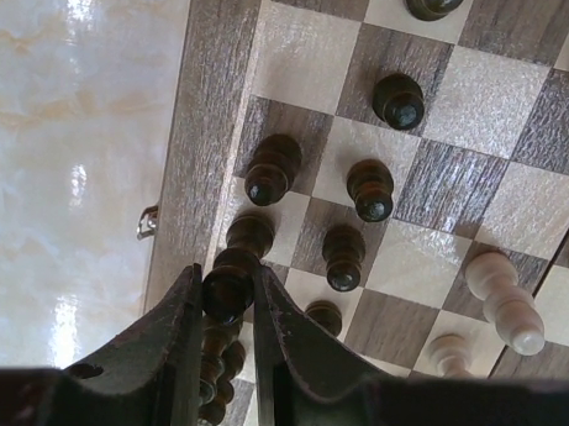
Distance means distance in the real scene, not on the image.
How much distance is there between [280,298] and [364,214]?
1.93 inches

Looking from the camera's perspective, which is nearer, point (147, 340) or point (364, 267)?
point (147, 340)

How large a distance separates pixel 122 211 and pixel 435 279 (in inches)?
5.35

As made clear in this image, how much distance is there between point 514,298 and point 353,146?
70 millimetres

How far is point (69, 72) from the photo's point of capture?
194 mm

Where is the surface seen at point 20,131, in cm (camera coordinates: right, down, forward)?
(-11.8, -3.6, 20.6)

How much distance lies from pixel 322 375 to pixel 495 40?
0.127 meters

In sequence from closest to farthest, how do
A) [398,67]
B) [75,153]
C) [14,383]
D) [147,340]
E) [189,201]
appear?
[14,383]
[147,340]
[398,67]
[189,201]
[75,153]

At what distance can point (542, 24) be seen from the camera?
0.492 feet

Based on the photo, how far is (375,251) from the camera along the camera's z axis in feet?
0.603

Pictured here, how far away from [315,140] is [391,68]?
0.111ft

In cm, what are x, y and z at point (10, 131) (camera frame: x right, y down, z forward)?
(-12.3, -3.7, 20.6)

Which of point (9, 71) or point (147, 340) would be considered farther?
point (9, 71)

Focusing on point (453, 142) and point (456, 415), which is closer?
point (456, 415)

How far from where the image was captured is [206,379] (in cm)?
16.4

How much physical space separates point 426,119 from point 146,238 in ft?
0.432

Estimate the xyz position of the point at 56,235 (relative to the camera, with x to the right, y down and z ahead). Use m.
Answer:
(-0.110, 0.011, 0.224)

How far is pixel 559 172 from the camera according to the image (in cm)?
16.6

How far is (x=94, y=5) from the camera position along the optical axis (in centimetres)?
18.3

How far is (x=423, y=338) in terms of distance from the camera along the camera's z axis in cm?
19.6

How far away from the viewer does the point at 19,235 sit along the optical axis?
22.6 centimetres

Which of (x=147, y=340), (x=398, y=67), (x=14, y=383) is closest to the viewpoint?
(x=14, y=383)

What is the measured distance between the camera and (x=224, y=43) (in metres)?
0.161
